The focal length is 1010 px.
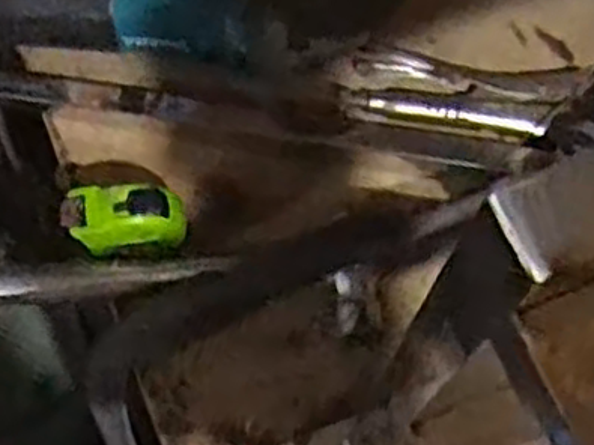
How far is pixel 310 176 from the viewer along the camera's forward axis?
0.700 m

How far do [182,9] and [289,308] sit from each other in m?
0.207

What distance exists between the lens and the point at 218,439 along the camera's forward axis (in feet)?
2.024

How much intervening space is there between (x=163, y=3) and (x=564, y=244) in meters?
0.470

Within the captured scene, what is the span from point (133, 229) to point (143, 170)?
83 millimetres

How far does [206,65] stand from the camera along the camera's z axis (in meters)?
0.673

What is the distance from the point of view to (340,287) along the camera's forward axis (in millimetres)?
639

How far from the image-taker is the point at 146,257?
633mm

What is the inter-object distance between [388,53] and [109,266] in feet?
0.804

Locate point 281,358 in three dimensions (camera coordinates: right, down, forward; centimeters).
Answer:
(-1.0, 8.6, 63.4)

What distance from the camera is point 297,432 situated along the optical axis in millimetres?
620

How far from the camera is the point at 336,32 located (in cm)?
64.2

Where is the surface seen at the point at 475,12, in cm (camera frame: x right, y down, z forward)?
(12.9, -15.2, 74.8)

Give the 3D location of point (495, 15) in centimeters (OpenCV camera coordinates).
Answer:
(13.9, -14.5, 72.5)

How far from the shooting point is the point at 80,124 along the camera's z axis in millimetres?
673

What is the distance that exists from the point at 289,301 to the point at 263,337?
28 mm

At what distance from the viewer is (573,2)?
728mm

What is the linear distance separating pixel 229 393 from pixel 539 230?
417 mm
